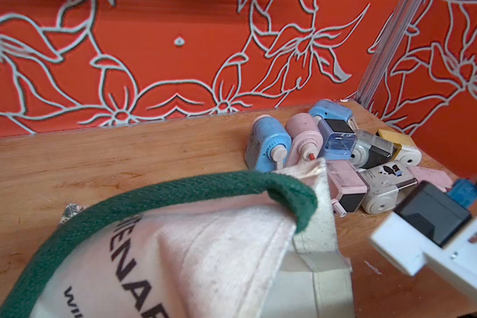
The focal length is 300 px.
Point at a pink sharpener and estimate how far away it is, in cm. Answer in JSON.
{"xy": [302, 127], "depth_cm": 50.2}
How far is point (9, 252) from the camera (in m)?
0.352
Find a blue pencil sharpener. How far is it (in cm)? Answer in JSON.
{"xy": [270, 144], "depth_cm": 48.7}
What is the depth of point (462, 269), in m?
0.160
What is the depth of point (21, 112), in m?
0.499
